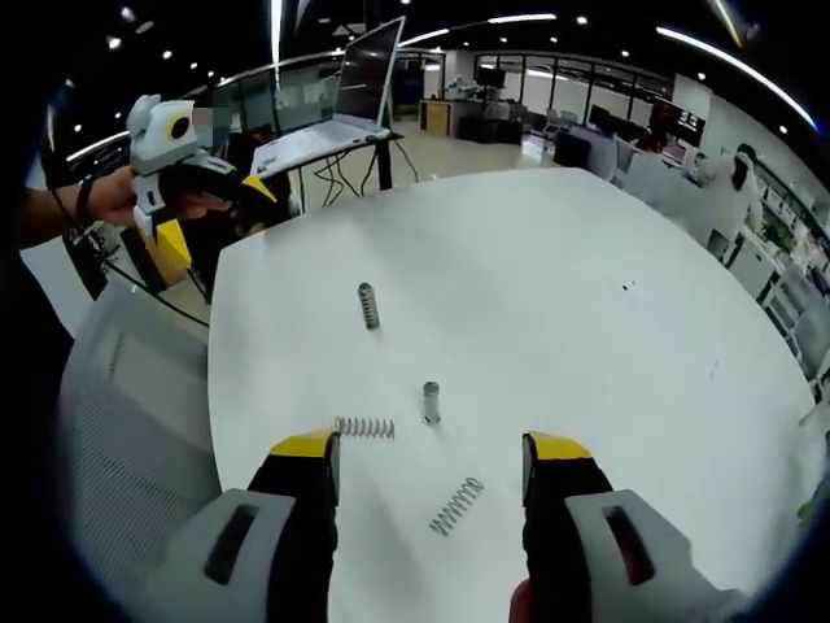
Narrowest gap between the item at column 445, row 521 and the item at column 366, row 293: 0.183 m
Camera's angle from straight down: 44°
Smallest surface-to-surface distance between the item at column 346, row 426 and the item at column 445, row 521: 0.071 m
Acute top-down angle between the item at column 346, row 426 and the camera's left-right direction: 3°
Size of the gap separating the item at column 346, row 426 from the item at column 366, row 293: 0.105 m
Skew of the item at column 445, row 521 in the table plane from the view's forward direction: 40°
